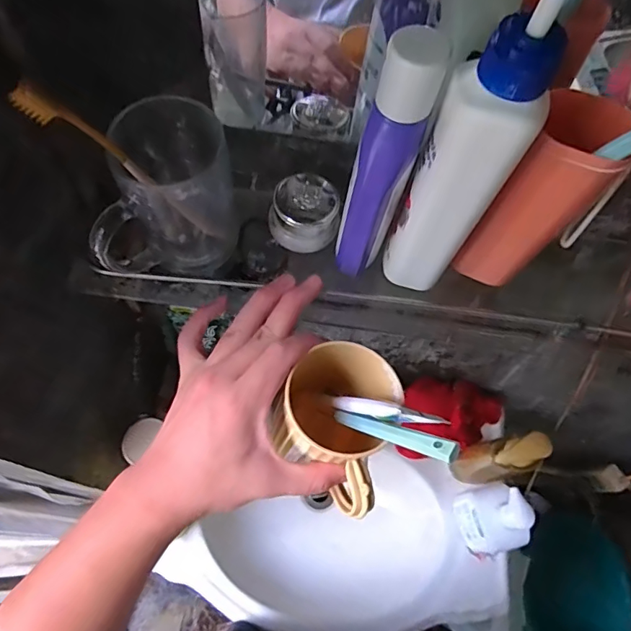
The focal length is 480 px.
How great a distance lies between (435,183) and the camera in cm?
28.9

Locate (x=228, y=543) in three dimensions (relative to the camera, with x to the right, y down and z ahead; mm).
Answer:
(-161, 423, 873)

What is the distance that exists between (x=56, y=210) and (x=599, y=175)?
0.428 metres

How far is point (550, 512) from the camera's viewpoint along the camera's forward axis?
1455 millimetres

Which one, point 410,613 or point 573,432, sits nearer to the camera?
point 410,613

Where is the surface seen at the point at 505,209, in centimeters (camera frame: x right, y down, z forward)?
(12.9, -7.2, 33.0)

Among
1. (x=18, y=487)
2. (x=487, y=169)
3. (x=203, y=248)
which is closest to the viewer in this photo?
(x=487, y=169)

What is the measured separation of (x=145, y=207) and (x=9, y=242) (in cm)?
15.9

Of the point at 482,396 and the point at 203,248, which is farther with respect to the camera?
the point at 482,396

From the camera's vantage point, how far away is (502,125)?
9.44 inches

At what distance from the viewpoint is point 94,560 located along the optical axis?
12.01 inches

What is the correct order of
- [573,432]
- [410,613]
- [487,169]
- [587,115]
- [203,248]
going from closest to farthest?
[487,169], [587,115], [203,248], [410,613], [573,432]

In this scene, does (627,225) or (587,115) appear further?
(627,225)

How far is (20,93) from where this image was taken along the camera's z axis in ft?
0.795

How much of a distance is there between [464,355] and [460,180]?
49.3cm

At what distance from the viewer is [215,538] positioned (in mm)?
880

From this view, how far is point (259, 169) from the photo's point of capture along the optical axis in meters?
0.435

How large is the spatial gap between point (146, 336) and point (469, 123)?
48.9 centimetres

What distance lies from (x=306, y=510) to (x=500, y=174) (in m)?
0.759

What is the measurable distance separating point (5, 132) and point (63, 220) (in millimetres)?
104

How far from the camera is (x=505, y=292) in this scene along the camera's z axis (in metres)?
0.555

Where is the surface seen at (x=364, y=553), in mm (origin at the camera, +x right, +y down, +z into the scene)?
(81, 399, 799)

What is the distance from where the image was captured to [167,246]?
14.68 inches
